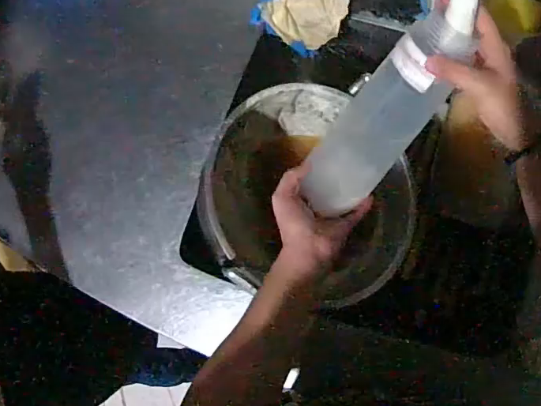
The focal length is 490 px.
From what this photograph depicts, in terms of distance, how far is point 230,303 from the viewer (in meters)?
0.627

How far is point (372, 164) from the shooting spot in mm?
511

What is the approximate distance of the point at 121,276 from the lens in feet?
2.160

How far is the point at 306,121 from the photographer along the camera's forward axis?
26.41 inches

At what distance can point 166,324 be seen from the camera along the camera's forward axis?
646mm

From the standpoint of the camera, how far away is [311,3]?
0.645 meters

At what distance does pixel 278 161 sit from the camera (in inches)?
27.86
